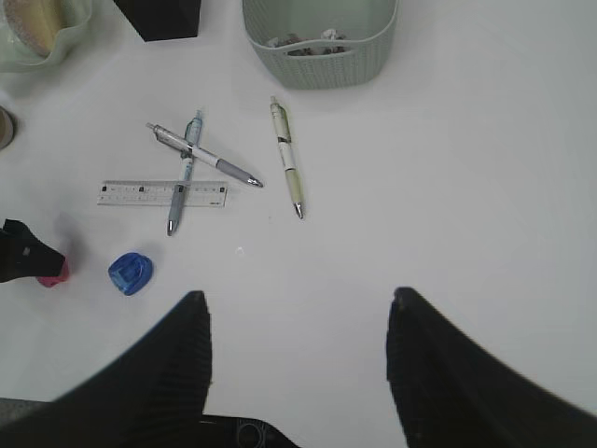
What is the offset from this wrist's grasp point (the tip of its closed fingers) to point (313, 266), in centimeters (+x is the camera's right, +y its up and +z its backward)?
(1.4, -3.5, -33.8)

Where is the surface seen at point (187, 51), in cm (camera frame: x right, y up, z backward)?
(-14.0, 19.1, -57.1)

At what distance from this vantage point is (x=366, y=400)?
414 millimetres

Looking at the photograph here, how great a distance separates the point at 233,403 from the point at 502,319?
0.850 feet

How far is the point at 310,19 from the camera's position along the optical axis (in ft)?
1.80

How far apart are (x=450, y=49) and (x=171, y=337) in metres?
0.49

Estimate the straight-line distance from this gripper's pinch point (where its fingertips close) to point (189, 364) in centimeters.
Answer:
3.3

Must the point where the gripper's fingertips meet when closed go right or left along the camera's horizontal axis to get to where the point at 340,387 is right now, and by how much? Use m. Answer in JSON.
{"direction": "right", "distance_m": 0.037}

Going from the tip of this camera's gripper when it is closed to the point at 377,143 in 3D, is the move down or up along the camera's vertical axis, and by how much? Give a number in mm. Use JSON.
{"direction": "up", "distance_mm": 92}

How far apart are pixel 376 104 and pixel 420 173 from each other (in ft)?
0.31

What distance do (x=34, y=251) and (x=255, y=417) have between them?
259mm

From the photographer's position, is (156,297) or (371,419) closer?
(371,419)

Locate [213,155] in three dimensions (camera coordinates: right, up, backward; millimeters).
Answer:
(-96, 55, -504)

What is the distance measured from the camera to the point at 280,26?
1.805ft

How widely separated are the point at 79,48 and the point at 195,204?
0.947ft

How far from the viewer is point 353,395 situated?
418mm

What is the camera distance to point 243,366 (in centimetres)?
44.3

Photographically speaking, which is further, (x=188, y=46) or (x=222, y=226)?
(x=188, y=46)

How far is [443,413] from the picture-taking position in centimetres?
8.1

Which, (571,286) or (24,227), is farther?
(24,227)

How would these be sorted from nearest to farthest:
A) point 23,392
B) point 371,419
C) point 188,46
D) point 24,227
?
point 371,419
point 24,227
point 23,392
point 188,46

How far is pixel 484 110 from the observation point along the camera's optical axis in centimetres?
47.6

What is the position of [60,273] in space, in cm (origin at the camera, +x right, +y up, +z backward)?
(-25.0, -7.0, -48.0)

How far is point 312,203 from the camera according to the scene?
1.574 feet

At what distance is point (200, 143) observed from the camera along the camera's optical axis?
0.53m

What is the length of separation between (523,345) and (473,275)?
0.07 meters

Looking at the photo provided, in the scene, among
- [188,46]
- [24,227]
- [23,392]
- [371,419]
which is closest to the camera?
[371,419]
